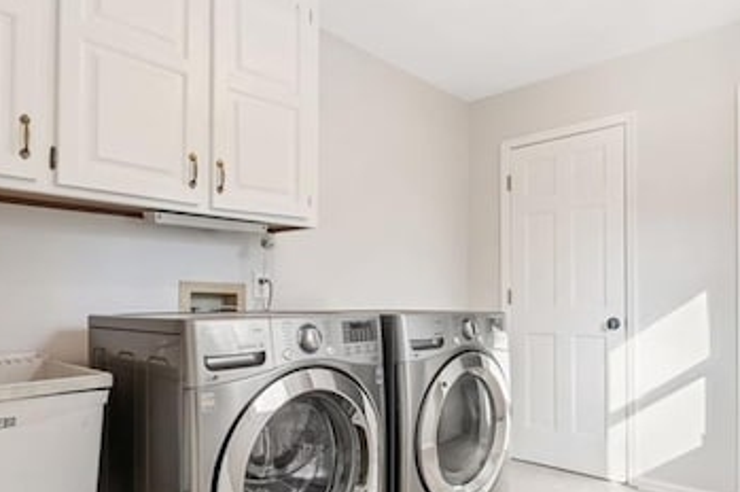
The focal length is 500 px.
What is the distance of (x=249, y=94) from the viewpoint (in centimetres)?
198

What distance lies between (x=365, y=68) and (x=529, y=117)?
3.73 ft

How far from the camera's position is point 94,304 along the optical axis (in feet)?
5.98

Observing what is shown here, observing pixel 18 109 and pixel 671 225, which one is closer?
pixel 18 109

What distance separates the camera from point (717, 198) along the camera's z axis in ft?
8.47

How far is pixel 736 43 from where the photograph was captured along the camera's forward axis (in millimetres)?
2625

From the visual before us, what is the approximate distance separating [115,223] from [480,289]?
2.37 m

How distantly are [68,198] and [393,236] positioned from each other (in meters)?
1.82

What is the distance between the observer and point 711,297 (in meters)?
2.53

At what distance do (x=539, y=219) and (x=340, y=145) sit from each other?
1375 mm

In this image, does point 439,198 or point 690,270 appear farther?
point 439,198

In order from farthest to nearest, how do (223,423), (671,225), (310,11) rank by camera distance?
(671,225)
(310,11)
(223,423)

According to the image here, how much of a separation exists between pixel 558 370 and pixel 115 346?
2.52 metres

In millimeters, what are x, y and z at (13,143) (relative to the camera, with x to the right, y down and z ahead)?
(-959, -263, 1436)

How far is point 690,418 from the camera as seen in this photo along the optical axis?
2516mm

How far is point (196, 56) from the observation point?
6.02 ft

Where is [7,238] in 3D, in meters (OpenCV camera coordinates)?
(-1.16, -0.01, 1.67)

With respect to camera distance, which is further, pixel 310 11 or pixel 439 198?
pixel 439 198

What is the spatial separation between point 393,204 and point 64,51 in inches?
73.5

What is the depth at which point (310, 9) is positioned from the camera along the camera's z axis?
225 cm

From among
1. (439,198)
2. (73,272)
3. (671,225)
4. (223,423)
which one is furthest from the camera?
(439,198)

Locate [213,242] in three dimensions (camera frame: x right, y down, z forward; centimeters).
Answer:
(-67, 0, 220)

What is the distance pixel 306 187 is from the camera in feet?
7.04
